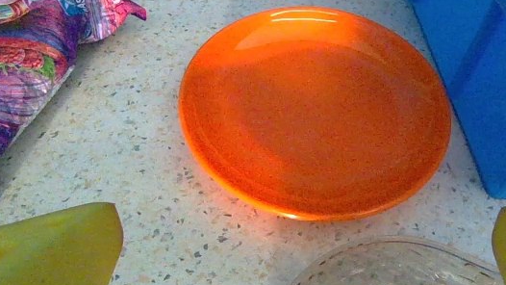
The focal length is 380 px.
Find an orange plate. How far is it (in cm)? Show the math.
Position in the image: (315, 109)
Edges: (179, 113), (450, 113)
Apparent span = 450 - 179 = 271 px
True span: about 14.6 cm
Distance from the camera = focal length * true span / apparent span = 380 * 14.6 / 271 = 20.5 cm
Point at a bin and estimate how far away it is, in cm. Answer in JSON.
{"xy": [493, 32], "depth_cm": 18.1}
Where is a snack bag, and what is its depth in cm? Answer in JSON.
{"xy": [36, 41], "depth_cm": 19.5}
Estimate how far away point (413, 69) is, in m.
0.234
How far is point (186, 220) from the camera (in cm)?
17.5
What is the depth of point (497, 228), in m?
0.092
